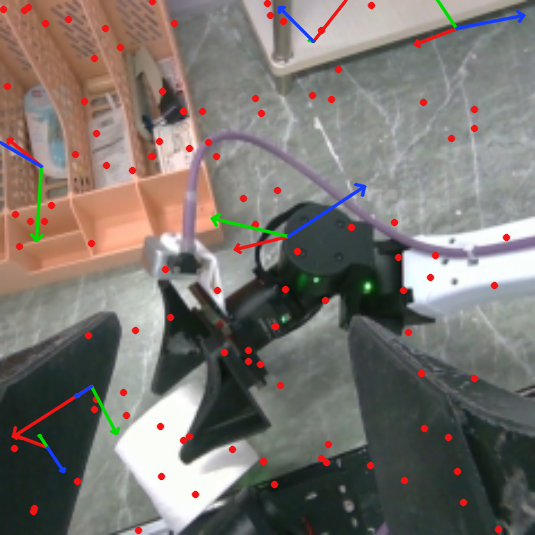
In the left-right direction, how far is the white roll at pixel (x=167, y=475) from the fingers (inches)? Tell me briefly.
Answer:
About 3.0 inches to the left.
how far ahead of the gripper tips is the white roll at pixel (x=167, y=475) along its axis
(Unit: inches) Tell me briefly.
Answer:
1.2 inches.
